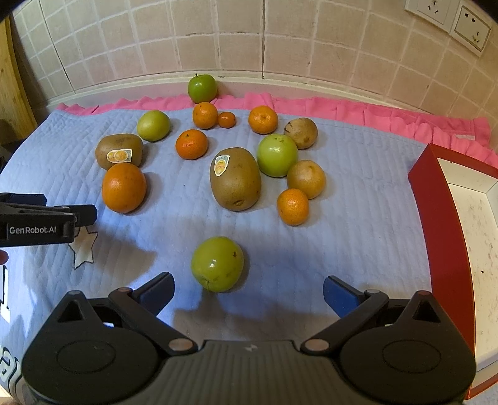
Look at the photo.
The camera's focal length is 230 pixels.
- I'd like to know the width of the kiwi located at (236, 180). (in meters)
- 0.051 meters or so.
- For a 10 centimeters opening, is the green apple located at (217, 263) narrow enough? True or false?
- true
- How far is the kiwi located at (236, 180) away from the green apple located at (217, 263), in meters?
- I'd say 0.081 meters.
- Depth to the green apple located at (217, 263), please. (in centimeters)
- The depth is 18.7 centimeters.
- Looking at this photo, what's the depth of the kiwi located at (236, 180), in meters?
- Maybe 0.219 meters.
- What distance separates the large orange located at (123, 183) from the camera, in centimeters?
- It's roughly 22.1 centimeters from the lens.
